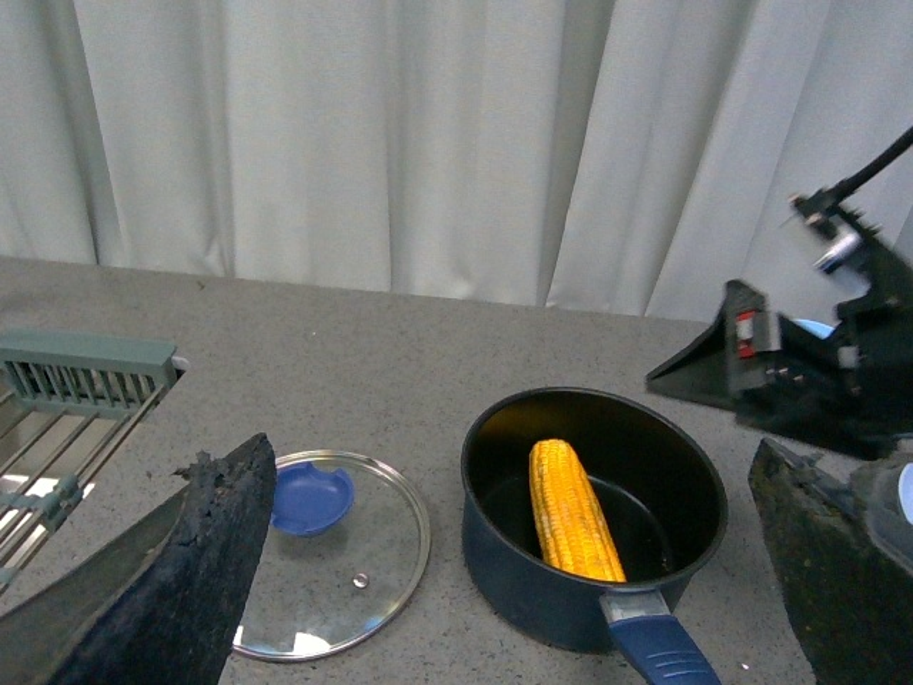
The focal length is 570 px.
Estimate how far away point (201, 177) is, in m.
0.68
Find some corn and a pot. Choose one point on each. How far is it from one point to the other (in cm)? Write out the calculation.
Corn: at (572, 527), depth ≈ 36.7 cm
Pot: at (658, 485), depth ≈ 42.4 cm
Offset across the image ≈ 7.7 cm
Depth offset = 42.4 - 36.7 = 5.7 cm
Distance = √(offset across the image² + depth offset²) = √(7.7² + 5.7²) = 9.6 cm
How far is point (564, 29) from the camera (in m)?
0.55
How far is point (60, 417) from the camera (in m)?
0.60
